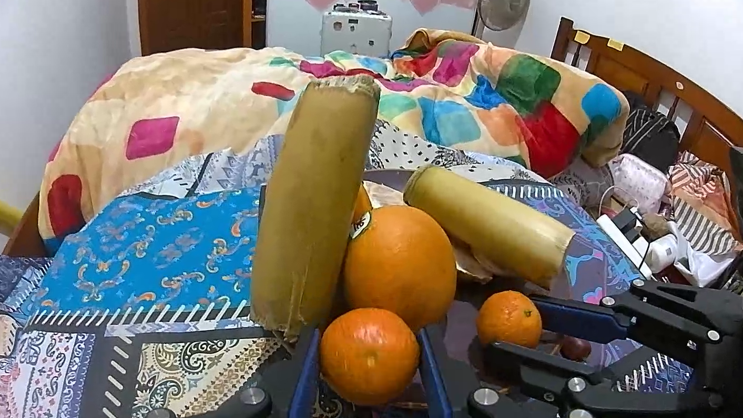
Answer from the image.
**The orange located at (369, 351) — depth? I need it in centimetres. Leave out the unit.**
10.3

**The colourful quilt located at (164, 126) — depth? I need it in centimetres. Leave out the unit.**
40.5

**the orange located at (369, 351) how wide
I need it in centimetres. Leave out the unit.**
3.5

